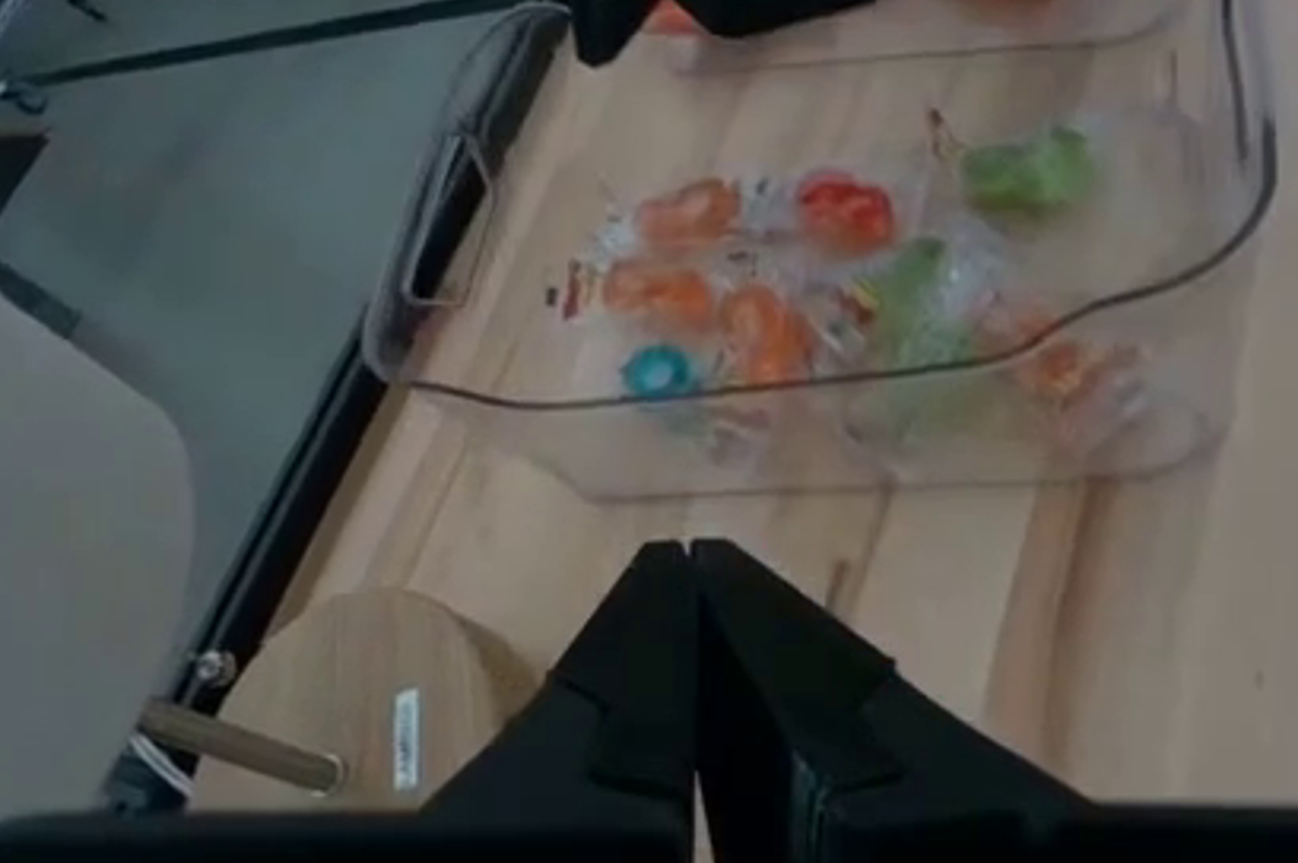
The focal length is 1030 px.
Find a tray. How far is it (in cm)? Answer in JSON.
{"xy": [1131, 271], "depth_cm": 32.8}
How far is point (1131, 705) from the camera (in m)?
0.269
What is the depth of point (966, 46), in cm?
40.8
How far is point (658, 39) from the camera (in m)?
0.516
